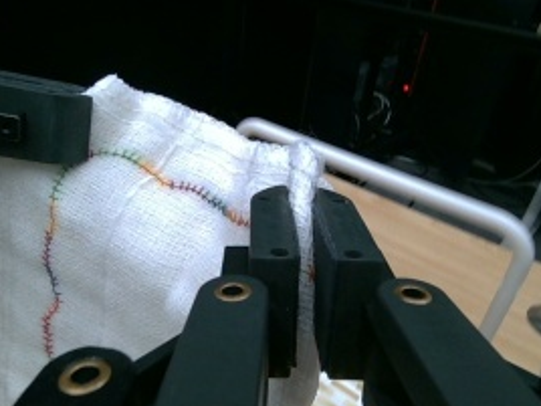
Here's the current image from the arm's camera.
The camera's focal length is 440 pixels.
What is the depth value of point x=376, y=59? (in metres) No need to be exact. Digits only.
1.79

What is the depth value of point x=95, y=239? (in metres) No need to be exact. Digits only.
0.13

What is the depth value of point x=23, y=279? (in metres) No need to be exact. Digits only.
0.15

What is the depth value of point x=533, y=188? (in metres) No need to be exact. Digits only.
1.81

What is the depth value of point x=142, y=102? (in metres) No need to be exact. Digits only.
0.15

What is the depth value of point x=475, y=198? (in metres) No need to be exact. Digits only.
1.79

